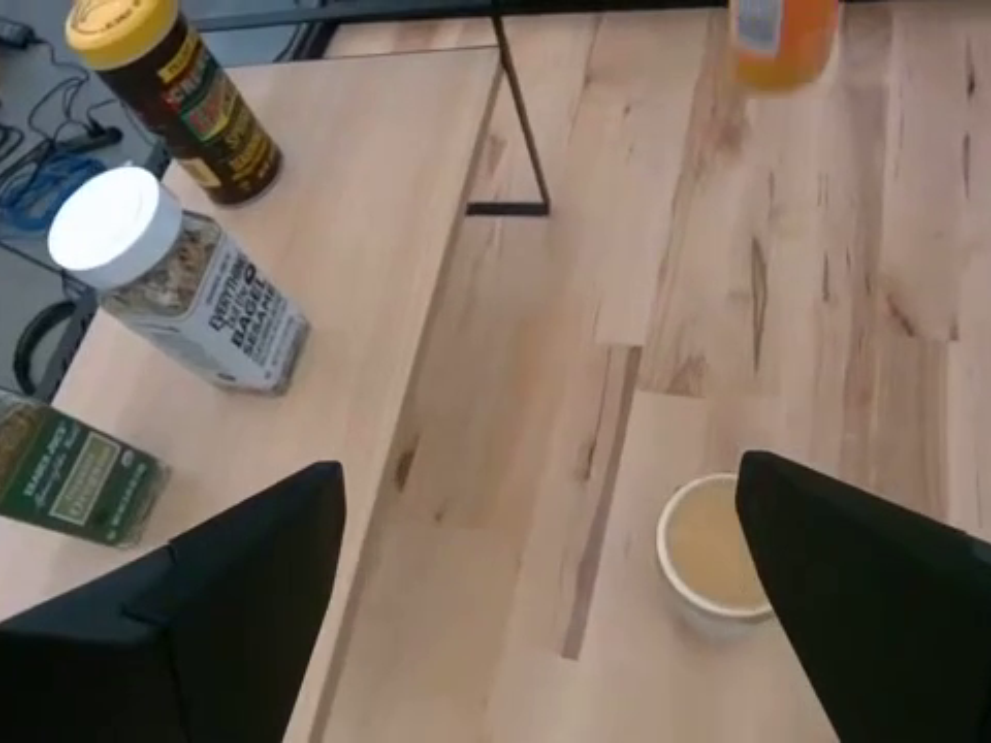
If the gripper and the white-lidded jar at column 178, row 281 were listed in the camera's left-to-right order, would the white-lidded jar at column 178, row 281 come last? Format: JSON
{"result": "no"}

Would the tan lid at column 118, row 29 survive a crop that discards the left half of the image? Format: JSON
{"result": "no"}

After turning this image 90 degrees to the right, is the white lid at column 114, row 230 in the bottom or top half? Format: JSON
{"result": "top"}

